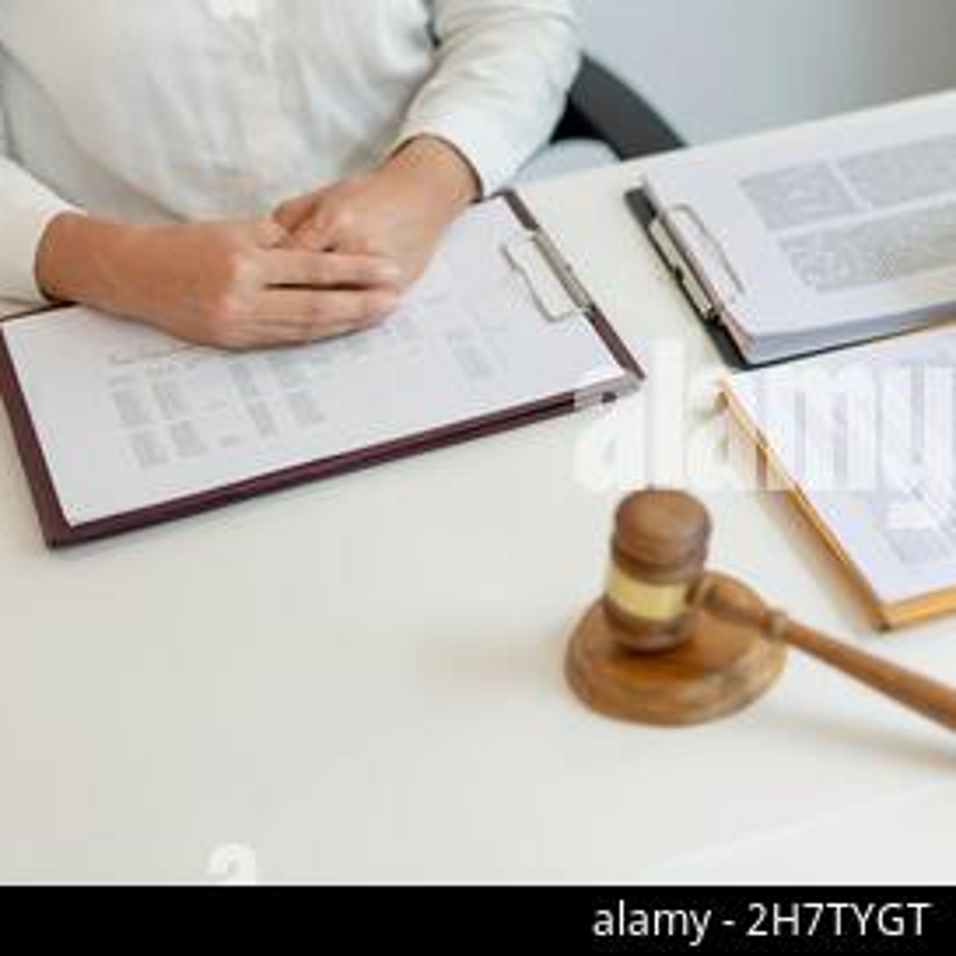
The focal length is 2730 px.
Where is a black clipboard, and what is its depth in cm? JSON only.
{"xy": [306, 470], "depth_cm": 133.6}
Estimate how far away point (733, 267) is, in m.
1.447
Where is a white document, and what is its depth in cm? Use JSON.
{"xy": [302, 393], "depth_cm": 138.3}
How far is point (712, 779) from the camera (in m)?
1.195
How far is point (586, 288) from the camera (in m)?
1.458
